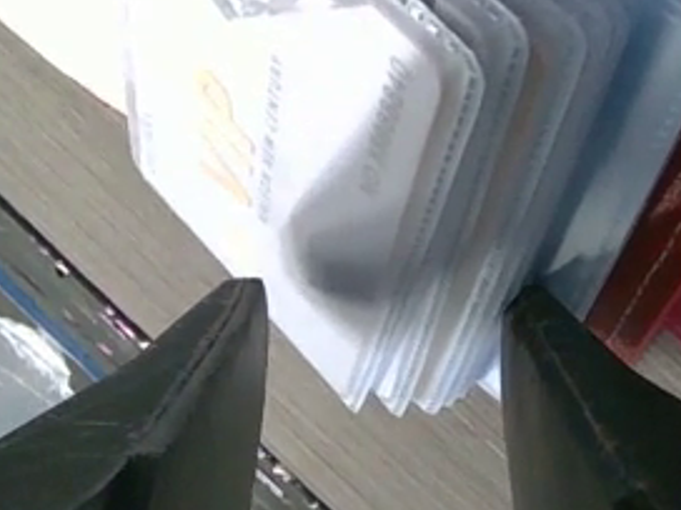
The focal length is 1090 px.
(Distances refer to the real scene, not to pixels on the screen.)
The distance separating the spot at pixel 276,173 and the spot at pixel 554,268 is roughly 35 mm.
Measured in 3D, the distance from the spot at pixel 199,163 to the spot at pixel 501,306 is 47 mm.
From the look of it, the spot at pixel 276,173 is 132 mm from the camera.
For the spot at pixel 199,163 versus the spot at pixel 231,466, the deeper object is the spot at pixel 199,163.
